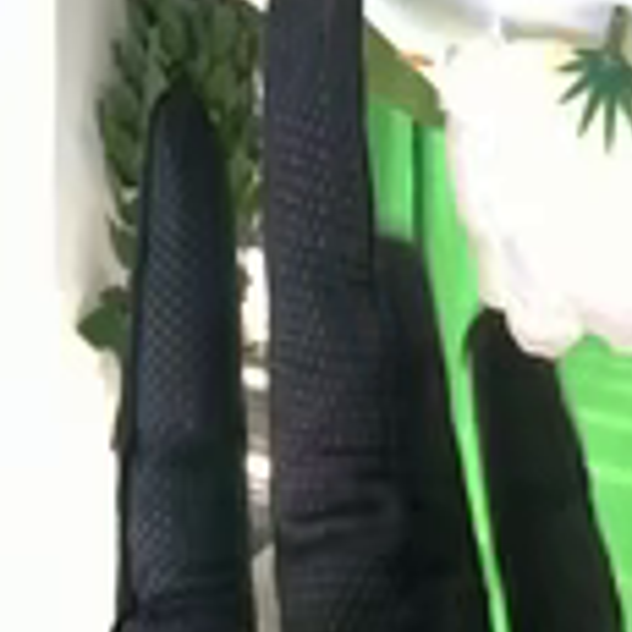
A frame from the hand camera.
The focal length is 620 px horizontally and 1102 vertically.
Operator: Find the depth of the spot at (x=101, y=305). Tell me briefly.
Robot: 9.6 ft from the camera.
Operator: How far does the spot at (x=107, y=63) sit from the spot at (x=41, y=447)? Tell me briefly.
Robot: ~3.2 ft
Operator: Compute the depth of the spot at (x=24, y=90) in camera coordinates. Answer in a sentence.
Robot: It's roughly 9.0 ft from the lens.
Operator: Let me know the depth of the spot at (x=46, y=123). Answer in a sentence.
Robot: I'd say 8.9 ft.
